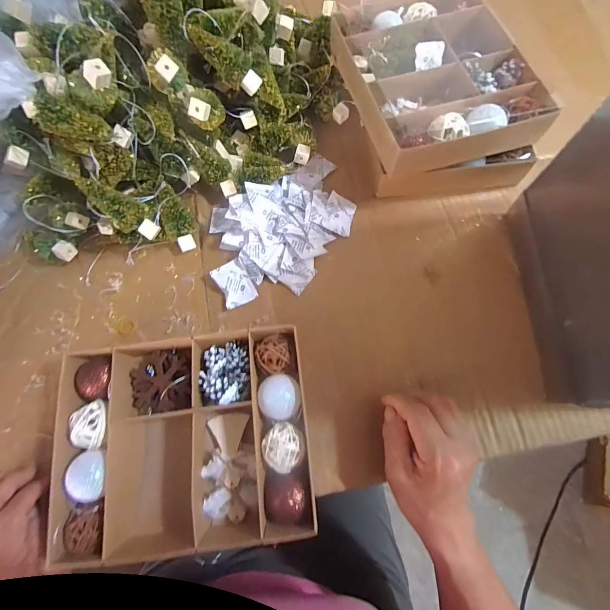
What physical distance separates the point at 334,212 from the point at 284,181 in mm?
79

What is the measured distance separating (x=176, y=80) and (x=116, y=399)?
29.8cm

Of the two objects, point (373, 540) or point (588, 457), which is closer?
point (373, 540)

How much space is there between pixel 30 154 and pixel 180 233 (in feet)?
0.525

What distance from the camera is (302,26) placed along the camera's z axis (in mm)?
411

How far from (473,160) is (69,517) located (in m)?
0.498

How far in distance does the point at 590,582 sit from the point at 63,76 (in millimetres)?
1445

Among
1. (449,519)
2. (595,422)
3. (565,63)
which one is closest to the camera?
(449,519)

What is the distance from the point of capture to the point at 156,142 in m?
0.334

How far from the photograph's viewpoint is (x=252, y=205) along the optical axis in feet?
1.175

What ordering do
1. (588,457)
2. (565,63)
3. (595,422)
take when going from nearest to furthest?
(595,422) → (565,63) → (588,457)

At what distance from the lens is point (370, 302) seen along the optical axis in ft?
1.137

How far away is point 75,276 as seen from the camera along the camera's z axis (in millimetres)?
378

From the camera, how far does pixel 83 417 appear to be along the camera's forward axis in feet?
0.953

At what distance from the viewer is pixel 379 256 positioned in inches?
14.27

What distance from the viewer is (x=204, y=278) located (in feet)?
1.216

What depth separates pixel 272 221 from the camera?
14.15 inches

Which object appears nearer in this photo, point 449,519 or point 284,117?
point 449,519

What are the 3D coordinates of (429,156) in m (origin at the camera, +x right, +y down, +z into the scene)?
(0.120, -0.144, 0.325)

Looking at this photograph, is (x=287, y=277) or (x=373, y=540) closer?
(x=287, y=277)

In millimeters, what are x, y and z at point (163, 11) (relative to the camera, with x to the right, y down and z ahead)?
(-126, -260, 299)

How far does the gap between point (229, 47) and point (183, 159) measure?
0.368 feet

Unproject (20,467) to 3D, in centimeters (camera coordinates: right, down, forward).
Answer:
(-26.4, 15.1, 31.2)
